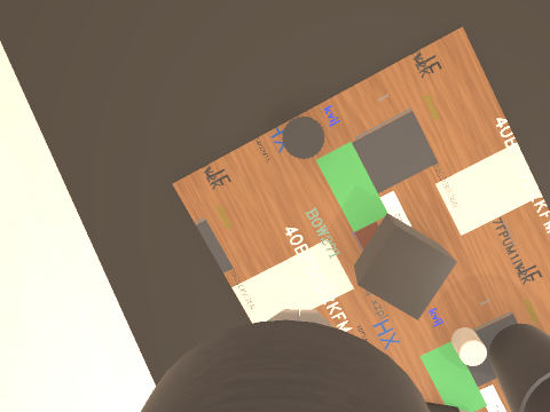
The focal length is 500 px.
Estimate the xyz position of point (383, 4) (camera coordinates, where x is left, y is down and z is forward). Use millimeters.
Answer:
(-92, -171, 419)

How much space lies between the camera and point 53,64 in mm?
457

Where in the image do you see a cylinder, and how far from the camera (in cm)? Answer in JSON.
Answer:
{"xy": [469, 347], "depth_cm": 42.5}

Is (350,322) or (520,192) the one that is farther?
(350,322)

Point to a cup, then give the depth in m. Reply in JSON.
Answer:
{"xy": [544, 357], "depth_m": 0.366}

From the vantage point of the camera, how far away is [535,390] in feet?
1.42

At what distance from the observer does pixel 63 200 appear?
48.22 inches

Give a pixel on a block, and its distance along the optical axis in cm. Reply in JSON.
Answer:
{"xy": [402, 267], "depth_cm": 39.2}

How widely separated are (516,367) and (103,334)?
109.2cm

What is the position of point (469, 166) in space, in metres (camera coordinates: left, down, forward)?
(-0.170, -0.035, 0.430)

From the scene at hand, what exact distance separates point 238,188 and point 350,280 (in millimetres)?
132

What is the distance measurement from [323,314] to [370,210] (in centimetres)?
10.7

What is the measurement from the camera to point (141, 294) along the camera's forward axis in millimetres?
482

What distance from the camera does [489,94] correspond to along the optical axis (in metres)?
0.42

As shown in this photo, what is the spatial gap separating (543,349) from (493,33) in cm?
26.2

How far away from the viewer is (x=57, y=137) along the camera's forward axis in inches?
18.37

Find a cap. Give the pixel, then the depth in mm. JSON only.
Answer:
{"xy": [303, 137], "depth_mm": 419}

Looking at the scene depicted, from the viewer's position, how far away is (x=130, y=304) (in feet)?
1.59

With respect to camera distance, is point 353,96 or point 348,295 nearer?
point 353,96

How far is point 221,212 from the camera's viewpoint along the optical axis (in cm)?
45.9

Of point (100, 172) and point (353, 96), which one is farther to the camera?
point (100, 172)
